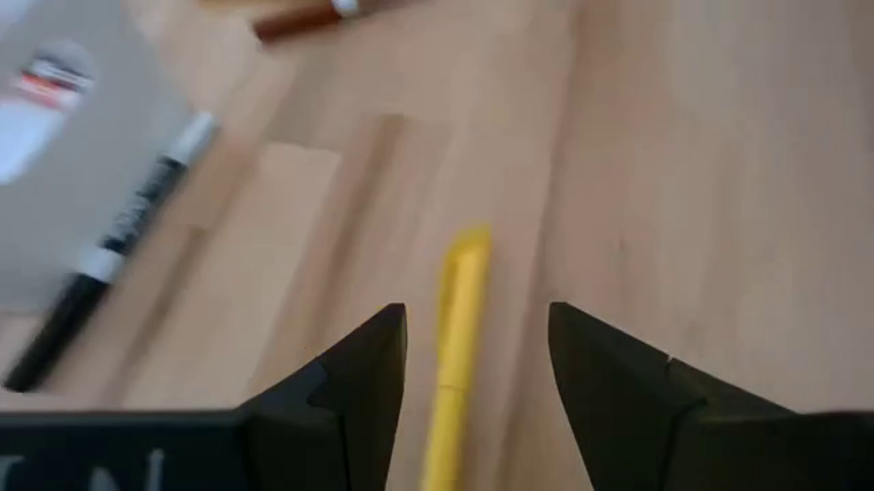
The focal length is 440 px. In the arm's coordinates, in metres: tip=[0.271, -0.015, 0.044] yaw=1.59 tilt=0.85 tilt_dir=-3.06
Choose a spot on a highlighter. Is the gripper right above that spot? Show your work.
Highlighter: pixel (458, 358)
Where the gripper would land: (480, 375)
Offset right in the picture: about -0.008 m
Offset up in the picture: about 0.004 m
Picture right, in the arm's axes = (cos(yaw), sin(yaw)) = (cos(1.59), sin(1.59)) = (-0.019, 1.000)
Picture up, in the arm's axes = (-sin(yaw), cos(yaw)) = (-1.000, -0.019)
Move = offset right * picture right + offset up * picture up = -0.008 * (-0.019, 1.000) + 0.004 * (-1.000, -0.019) = (-0.004, -0.008) m
Goal = tip + move = (0.271, -0.015) + (-0.004, -0.008) = (0.267, -0.023) m
Length of the move = sqrt((-0.004)^2 + (-0.008)^2) = 0.009 m
Lined up (within 0.02 m)? 0.009 < 0.02, so yes
